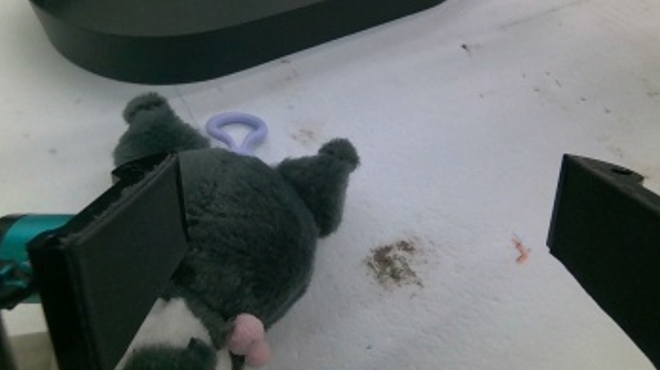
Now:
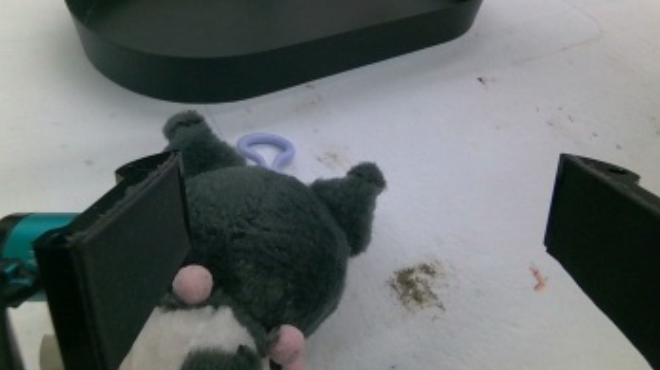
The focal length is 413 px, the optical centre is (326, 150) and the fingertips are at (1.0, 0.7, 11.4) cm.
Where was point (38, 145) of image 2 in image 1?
out of view
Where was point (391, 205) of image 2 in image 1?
[369, 182]
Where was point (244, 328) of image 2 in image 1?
[197, 320]
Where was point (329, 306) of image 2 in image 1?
[295, 290]
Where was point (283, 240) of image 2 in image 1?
[239, 225]
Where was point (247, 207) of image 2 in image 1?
[200, 193]
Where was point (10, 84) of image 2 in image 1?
out of view
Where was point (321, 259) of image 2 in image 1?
[282, 243]
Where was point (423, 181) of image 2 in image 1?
[403, 155]
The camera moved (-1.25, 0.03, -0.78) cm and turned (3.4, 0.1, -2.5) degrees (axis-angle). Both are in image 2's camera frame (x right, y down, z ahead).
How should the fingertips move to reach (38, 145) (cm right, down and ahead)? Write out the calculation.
Same point in image 1: out of view, so can't triangulate
Depth by eye ≈ 19.2 cm
Right of the camera = (x - centre x) × depth / focal length = (38 - 326) × 19.2 / 413 = -13.4 cm
Down from the camera = (y - centre y) × depth / focal length = (145 - 150) × 19.2 / 413 = -0.2 cm
Offset = (right, down, depth) - fingertips = (-13.4, -0.2, 19.2) - (1.0, 0.7, 11.4) = (-14.4, -0.9, 7.8) cm
Would the fingertips close on that exact spot? no
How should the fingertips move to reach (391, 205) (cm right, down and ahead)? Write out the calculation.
Same point in image 1: (369, 182)
Lens distortion: small
With the camera's turn undone = (369, 182) rotated by (-3.4, -0.1, 2.5) degrees = (367, 209)
Shift in x = 367 - 391 = -24 px
Pixels from centre = 367 - 326 = 41 px
Depth = (focal length × move right - pixels from centre × move ahead) / shift = (413 × (-1.25) - 41 × (-0.78)) / (-24) = (-516.25 - (-31.98)) / (-24) = -484.27 / (-24) = 20.2 cm
Right of the camera = (x - centre x) × depth / focal length = (391 - 326) × 20.2 / 413 = 3.2 cm
Down from the camera = (y - centre y) × depth / focal length = (205 - 150) × 20.2 / 413 = 2.7 cm
Offset = (right, down, depth) - fingertips = (3.2, 2.7, 20.2) - (1.0, 0.7, 11.4) = (2.2, 2.0, 8.8) cm
Would the fingertips close on that exact spot? no
